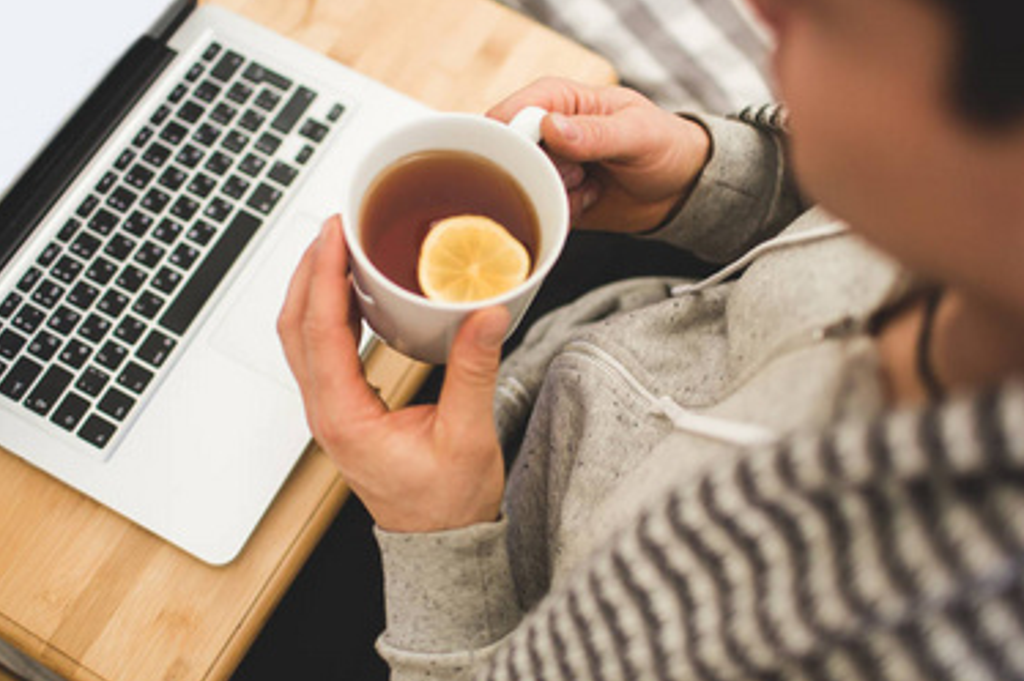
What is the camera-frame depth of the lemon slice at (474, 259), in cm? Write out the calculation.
Edge pixels: (418, 259), (531, 259)
Actual size across the line of sight ≈ 8.0 cm
Apparent size = 531 − 418 = 113 px
Focal length ≈ 790 px
Distance = focal length × actual size / apparent size = 790 × 8.0 / 113 = 55.9 cm
